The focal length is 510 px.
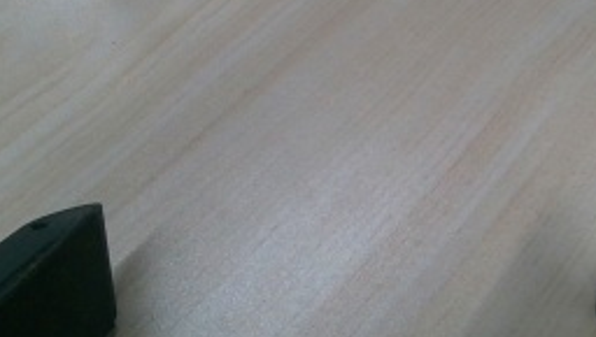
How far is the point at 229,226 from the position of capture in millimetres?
144

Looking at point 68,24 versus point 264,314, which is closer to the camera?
point 264,314

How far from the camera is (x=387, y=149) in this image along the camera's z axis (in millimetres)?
155

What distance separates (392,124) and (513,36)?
58 mm

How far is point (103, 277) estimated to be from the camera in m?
0.10

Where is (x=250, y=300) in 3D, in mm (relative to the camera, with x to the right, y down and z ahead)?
(-13, 35, 133)

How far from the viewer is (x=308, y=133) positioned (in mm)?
159

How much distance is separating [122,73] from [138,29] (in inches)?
0.80

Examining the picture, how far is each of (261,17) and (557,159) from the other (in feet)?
0.36

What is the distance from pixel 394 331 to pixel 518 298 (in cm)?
3.4

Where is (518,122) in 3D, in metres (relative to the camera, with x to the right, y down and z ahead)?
(0.069, -0.015, 0.158)

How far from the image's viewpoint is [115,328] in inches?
4.58

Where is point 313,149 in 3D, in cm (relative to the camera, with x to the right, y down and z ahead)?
(0.5, -0.6, 15.6)

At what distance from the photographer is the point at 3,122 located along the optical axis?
165 millimetres

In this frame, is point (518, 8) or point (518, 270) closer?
point (518, 270)

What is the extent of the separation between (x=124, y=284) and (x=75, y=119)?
0.06 m

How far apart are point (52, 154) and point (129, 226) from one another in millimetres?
38

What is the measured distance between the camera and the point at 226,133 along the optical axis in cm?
16.0

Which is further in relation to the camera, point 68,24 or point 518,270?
point 68,24

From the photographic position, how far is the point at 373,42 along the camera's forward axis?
0.18 m

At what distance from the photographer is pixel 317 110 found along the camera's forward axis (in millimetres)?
163
